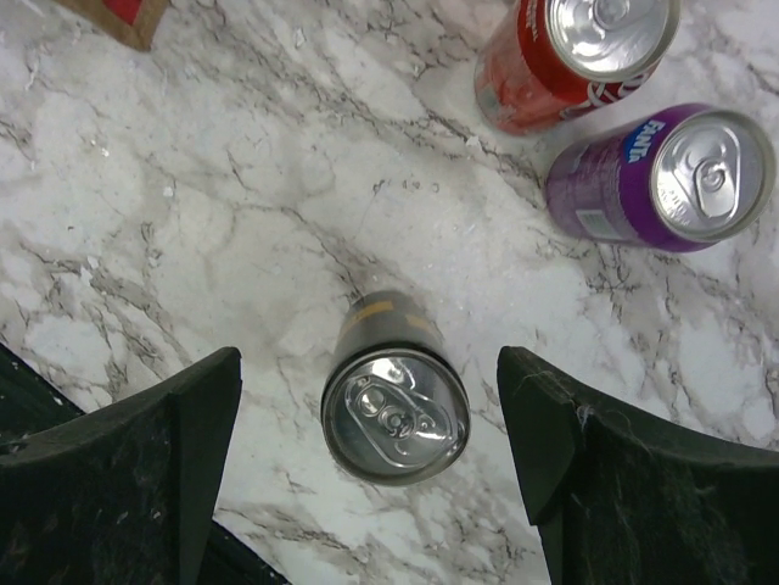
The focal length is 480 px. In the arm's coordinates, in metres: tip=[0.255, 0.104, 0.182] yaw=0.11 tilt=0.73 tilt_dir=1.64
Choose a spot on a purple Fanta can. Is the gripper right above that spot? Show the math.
Purple Fanta can: pixel (657, 177)
Where the gripper would land: (368, 318)
Gap right in the picture ≈ 0.121 m
Gap up in the picture ≈ 0.058 m
Picture right, in the arm's axes = (cos(yaw), sin(yaw)) = (cos(0.11), sin(0.11)) = (0.994, 0.110)
Picture up, in the arm's axes = (-sin(yaw), cos(yaw)) = (-0.110, 0.994)
Move = gap right · picture right + gap up · picture up = 0.121 · (0.994, 0.110) + 0.058 · (-0.110, 0.994) = (0.114, 0.071) m
Target = tip + move = (0.255, 0.104) + (0.114, 0.071) = (0.369, 0.175) m
Distance to move = √(0.114² + 0.071²) = 0.134 m
Lined up (within 0.02 m)? 0.134 ≥ 0.02, so no
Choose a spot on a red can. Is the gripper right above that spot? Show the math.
Red can: pixel (572, 55)
Where the gripper would land: (368, 318)
Gap right in the picture ≈ 0.081 m
Gap up in the picture ≈ 0.105 m
Picture right, in the arm's axes = (cos(yaw), sin(yaw)) = (cos(0.11), sin(0.11)) = (0.994, 0.110)
Picture up, in the arm's axes = (-sin(yaw), cos(yaw)) = (-0.110, 0.994)
Move = gap right · picture right + gap up · picture up = 0.081 · (0.994, 0.110) + 0.105 · (-0.110, 0.994) = (0.069, 0.113) m
Target = tip + move = (0.255, 0.104) + (0.069, 0.113) = (0.324, 0.217) m
Distance to move = √(0.069² + 0.113²) = 0.132 m
Lined up (within 0.02 m)? 0.132 ≥ 0.02, so no
